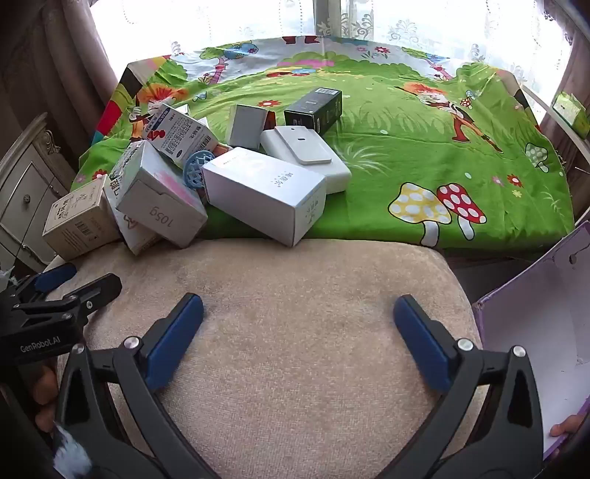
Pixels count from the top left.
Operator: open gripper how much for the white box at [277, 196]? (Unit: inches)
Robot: 2.0 inches
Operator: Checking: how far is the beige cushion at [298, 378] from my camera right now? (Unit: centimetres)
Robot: 7.3 centimetres
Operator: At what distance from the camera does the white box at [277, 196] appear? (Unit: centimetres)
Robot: 13.2 centimetres
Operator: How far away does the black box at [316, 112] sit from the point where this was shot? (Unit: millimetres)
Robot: 226 millimetres
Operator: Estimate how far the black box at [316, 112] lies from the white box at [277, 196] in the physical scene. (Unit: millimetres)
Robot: 148 millimetres
